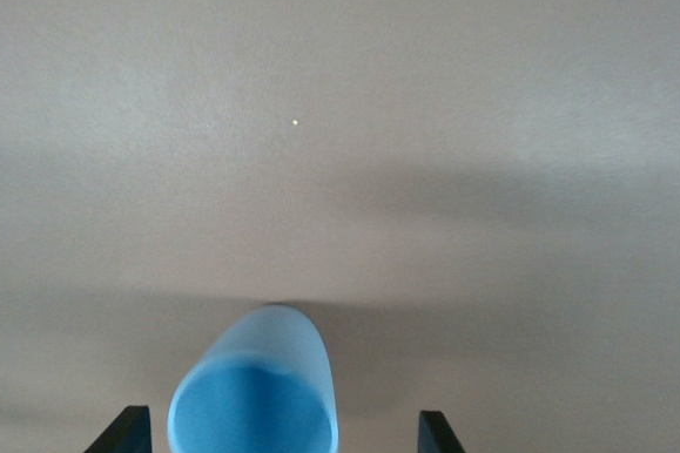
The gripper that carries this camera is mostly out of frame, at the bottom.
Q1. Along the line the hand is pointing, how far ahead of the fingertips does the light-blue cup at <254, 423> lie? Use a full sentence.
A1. The axial distance from the jaws to the light-blue cup at <254, 423> is 0.098 m.

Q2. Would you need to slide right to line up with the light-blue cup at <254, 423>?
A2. no

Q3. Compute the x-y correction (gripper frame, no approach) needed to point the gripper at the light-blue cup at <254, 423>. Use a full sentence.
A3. To line the gripper up with the light-blue cup at <254, 423> in its own frame, it should move 0.025 m to the left and 0.040 m down.

